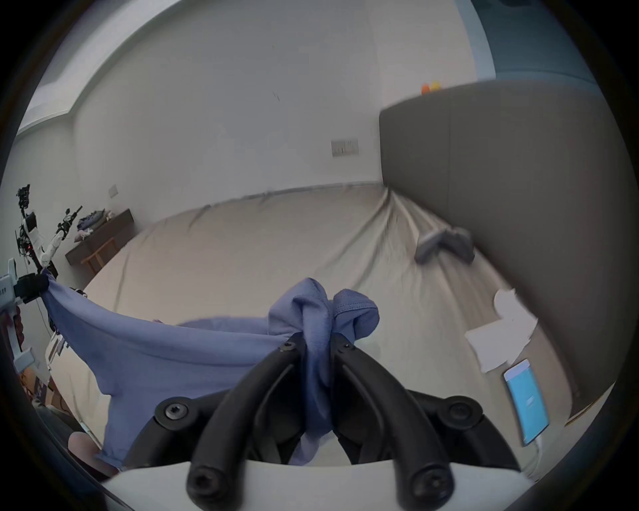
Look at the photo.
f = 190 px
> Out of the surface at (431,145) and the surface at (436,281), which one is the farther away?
the surface at (431,145)
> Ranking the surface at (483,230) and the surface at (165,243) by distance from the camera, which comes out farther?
the surface at (165,243)
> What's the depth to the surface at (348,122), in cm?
roughly 99.7 centimetres
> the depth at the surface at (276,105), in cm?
roughly 91.3 centimetres
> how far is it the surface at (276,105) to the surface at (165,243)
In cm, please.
roughly 104.3 centimetres
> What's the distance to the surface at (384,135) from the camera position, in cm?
roughly 94.6 centimetres
